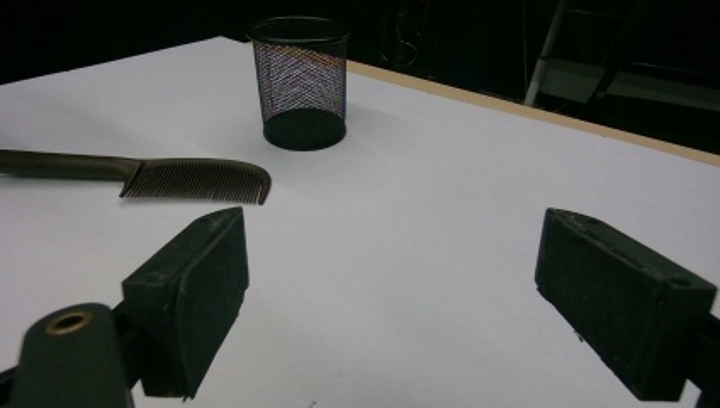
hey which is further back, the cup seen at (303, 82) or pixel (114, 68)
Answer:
pixel (114, 68)
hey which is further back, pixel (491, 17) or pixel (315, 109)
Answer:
pixel (491, 17)
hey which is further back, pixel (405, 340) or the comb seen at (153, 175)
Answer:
the comb seen at (153, 175)
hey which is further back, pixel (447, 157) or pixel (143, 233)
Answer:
pixel (447, 157)
